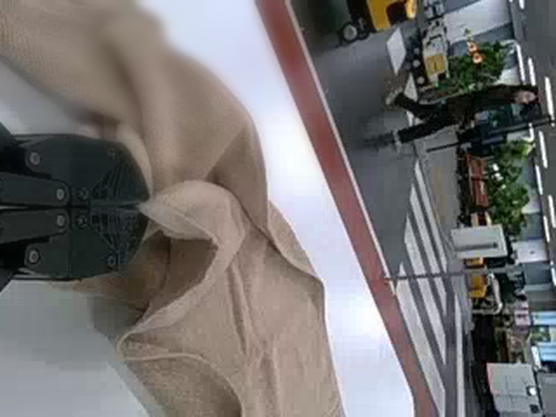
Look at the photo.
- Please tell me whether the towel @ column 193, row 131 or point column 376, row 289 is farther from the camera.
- It's point column 376, row 289.
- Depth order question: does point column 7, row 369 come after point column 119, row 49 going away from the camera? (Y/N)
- N
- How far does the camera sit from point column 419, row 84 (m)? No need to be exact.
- Roughly 8.2 meters.
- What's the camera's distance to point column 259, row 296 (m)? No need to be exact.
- That's 0.4 meters.
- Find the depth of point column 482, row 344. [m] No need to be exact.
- It's about 7.9 meters away.
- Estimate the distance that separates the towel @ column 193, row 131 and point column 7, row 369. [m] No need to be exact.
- They're about 0.2 meters apart.
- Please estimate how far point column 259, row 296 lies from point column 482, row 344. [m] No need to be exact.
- They're about 9.1 meters apart.
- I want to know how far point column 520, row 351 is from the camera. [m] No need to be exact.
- 8.2 meters, roughly.
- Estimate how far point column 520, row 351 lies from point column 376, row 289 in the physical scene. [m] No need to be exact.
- Roughly 7.0 meters.
